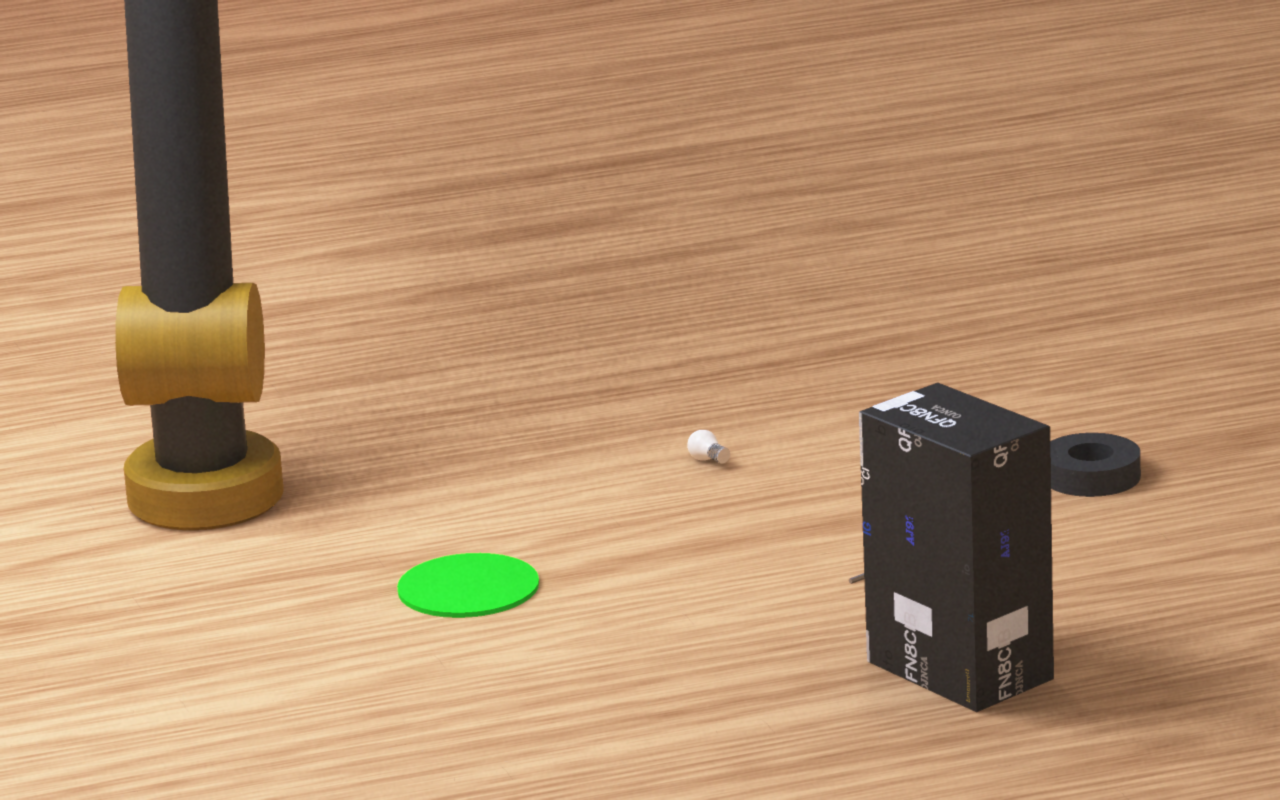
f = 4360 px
range to the coaster @ (468, 585) (meters): 2.91
the bulb @ (707, 447) depth estimate (meters): 3.08
estimated 3D distance, the coaster @ (468, 585) to the box @ (957, 545) (meters): 0.39
range offset the spot at (1121, 100) behind the box @ (957, 545) (meters): 1.11
the spot at (805, 548) camera depth (meters): 2.95
depth at the spot at (127, 141) (meters): 3.82
